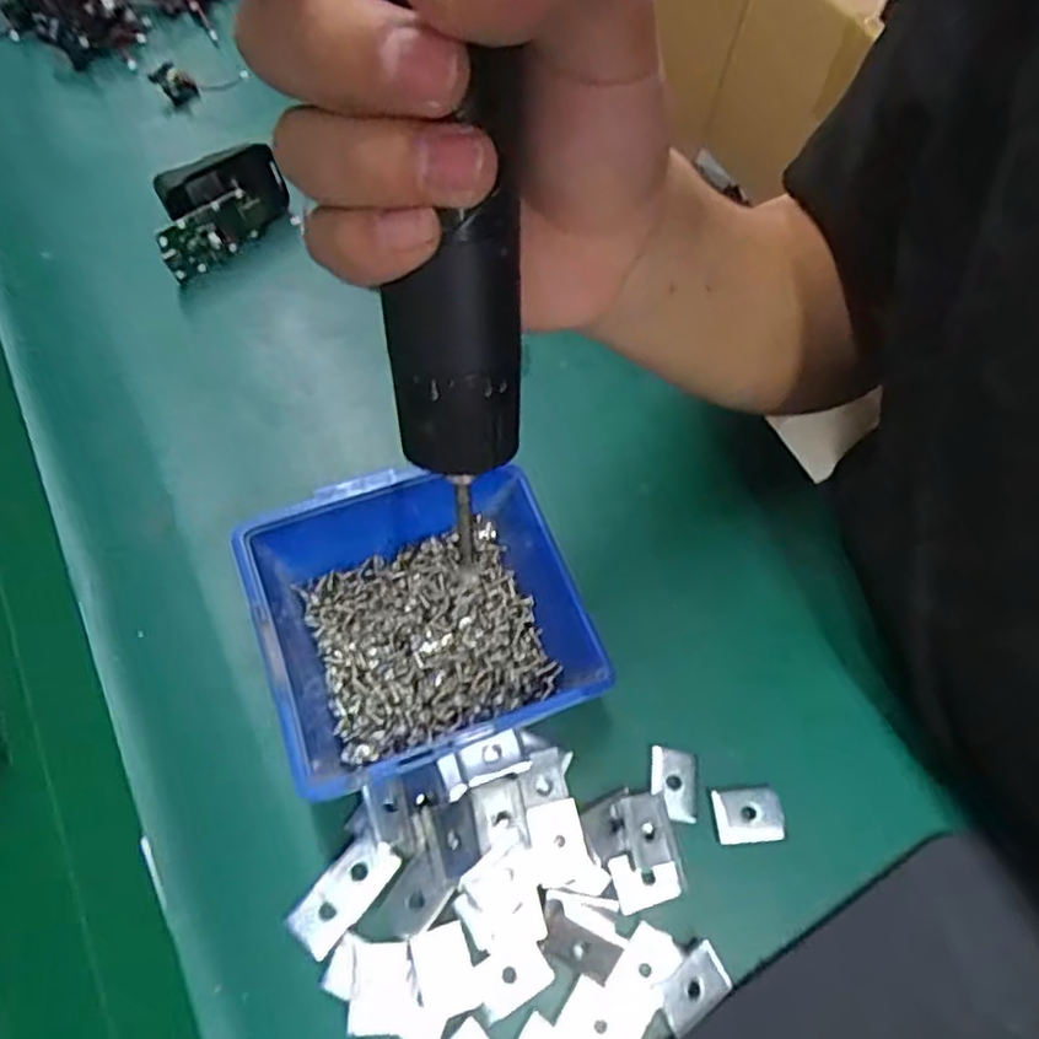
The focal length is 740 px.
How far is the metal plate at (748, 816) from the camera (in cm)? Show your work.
Endpoints: (713, 816), (784, 816)
Real size ~ 2.9 cm
Size in pixels = 784 - 713 = 71 px
Distance from the camera = focal length * real size / size in pixels = 740 * 2.9 / 71 = 30.2 cm
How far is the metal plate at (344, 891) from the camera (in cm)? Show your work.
Endpoints: (387, 844), (303, 945)
Real size ~ 5.0 cm
Size in pixels = sqrt((387 - 303)**2 + (945 - 844)**2) = 131 px
Distance from the camera = focal length * real size / size in pixels = 740 * 5.0 / 131 = 28.2 cm
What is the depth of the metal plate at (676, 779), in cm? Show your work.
Endpoints: (675, 749), (673, 822)
Real size ~ 3.1 cm
Size in pixels = sqrt((675 - 673)**2 + (822 - 749)**2) = 73 px
Distance from the camera = focal length * real size / size in pixels = 740 * 3.1 / 73 = 31.4 cm
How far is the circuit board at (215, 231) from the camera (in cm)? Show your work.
Endpoints: (163, 262), (262, 208)
Real size ~ 6.3 cm
Size in pixels = sqrt((262 - 163)**2 + (262 - 208)**2) = 113 px
Distance from the camera = focal length * real size / size in pixels = 740 * 6.3 / 113 = 41.3 cm
